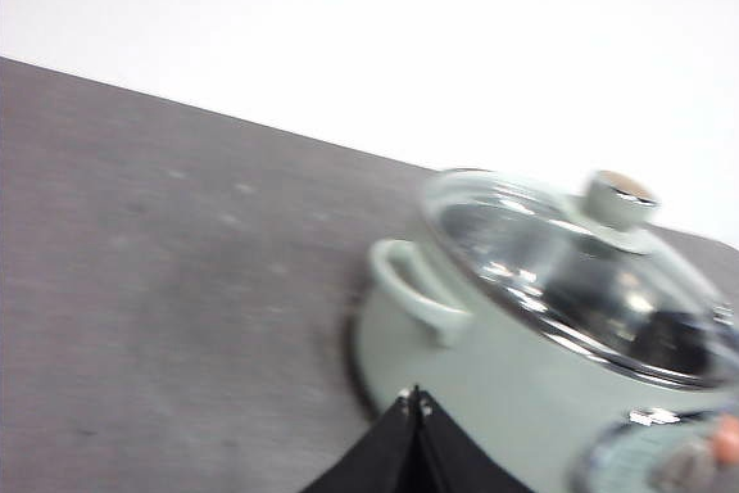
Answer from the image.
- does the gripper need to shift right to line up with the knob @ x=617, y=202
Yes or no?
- yes
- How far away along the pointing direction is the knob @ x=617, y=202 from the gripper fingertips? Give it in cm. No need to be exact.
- 23 cm
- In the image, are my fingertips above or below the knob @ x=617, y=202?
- below
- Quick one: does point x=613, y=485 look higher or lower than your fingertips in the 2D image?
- lower
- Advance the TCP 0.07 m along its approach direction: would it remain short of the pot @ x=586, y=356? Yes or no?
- yes
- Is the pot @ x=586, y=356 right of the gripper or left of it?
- right
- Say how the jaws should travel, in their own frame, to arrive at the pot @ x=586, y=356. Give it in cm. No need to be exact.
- 8 cm to the right, then 6 cm down, then 14 cm forward
